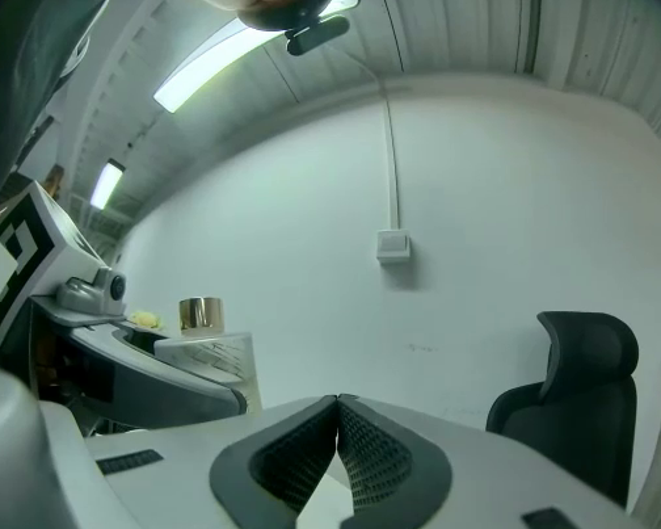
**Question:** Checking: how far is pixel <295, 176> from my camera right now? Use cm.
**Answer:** ~89.5 cm

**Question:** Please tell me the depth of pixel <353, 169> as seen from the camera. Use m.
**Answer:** ~0.774 m

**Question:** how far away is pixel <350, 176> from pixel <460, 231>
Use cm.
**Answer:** ~46.2 cm

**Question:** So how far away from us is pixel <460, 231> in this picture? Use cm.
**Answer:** ~53.7 cm

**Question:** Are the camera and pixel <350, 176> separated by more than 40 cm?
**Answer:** yes

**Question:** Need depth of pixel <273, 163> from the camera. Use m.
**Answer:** ~1.006 m

